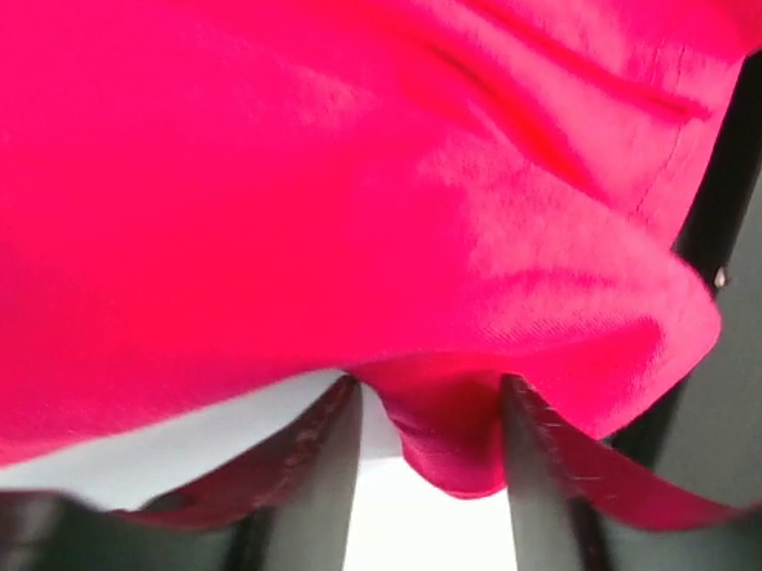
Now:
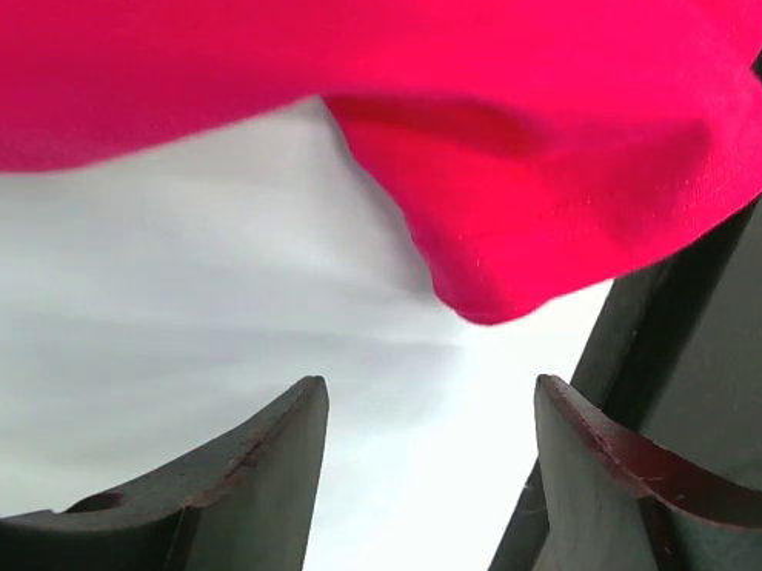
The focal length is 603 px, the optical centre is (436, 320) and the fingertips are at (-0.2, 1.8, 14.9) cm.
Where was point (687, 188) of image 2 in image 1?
[639, 370]
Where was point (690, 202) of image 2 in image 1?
[643, 380]
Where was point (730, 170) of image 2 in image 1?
[674, 348]
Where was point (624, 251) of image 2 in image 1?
[587, 424]
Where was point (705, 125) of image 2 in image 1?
[650, 319]
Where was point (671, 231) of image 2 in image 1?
[628, 404]
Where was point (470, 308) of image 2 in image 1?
[448, 487]
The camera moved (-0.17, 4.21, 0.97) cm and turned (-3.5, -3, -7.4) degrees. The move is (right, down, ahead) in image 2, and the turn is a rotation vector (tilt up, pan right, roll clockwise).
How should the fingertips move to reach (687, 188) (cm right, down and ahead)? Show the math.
In image 1: (639, 370)
Lens distortion: small
Corrected for the turn = (639, 370) rotated by (3.5, 3, 7.4) degrees = (668, 362)
Disparity in y = 362 - 188 = 174 px
Pixels from centre = 362 - 320 = 42 px
Depth = (focal length × move down - pixels from centre × move ahead) / disparity = (603 × 4.21 - 42 × 0.97) / 174 = (2538.63 - 40.74) / 174 = 2497.89 / 174 = 14.4 cm
Right of the camera = (x - centre x) × depth / focal length = (687 - 436) × 14.4 / 603 = 6.0 cm
Down from the camera = (y - centre y) × depth / focal length = (188 - 320) × 14.4 / 603 = -3.2 cm
Offset = (right, down, depth) - fingertips = (6.0, -3.2, 14.4) - (-0.2, 1.8, 14.9) = (6.2, -5.0, -0.5) cm
Between the fingers? no
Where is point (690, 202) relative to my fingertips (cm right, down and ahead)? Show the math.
In image 1: (643, 380)
Lens distortion: small
Corrected for the turn = (643, 380) rotated by (3.5, 3, 7.4) degrees = (670, 372)
Disparity in y = 372 - 202 = 170 px
Pixels from centre = 372 - 320 = 52 px
Depth = (focal length × move down - pixels from centre × move ahead) / disparity = (603 × 4.21 - 52 × 0.97) / 170 = (2538.63 - 50.44) / 170 = 2488.19 / 170 = 14.6 cm
Right of the camera = (x - centre x) × depth / focal length = (690 - 436) × 14.6 / 603 = 6.1 cm
Down from the camera = (y - centre y) × depth / focal length = (202 - 320) × 14.6 / 603 = -2.9 cm
Offset = (right, down, depth) - fingertips = (6.1, -2.9, 14.6) - (-0.2, 1.8, 14.9) = (6.3, -4.7, -0.3) cm
Between the fingers? no
